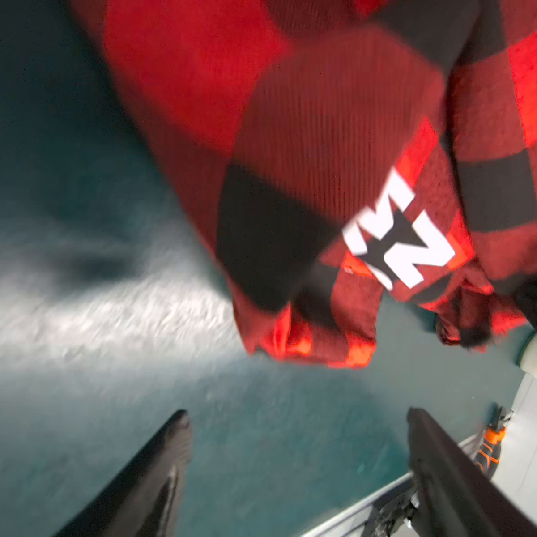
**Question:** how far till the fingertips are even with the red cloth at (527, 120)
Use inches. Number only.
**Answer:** 2.6

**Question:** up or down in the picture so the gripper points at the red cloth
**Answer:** up

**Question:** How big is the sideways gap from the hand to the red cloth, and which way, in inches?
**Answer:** 3.6 right

